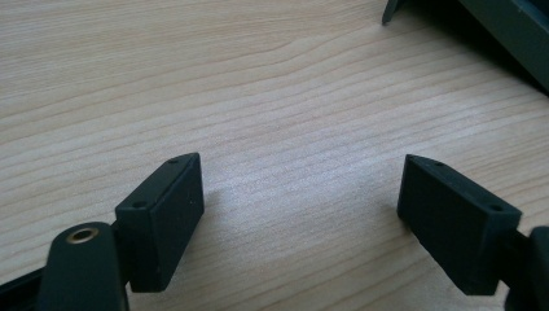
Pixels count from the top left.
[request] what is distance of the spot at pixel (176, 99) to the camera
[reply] 0.133 m
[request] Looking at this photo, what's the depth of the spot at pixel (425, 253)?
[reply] 0.102 m
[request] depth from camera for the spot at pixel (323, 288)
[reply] 0.096 m
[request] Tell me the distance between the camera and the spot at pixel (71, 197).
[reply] 0.109 m
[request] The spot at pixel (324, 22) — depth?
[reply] 0.159 m
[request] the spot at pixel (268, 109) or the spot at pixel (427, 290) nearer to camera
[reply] the spot at pixel (427, 290)
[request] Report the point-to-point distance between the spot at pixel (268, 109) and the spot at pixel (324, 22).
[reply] 0.069 m
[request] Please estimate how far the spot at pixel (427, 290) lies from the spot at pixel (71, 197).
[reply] 0.136 m
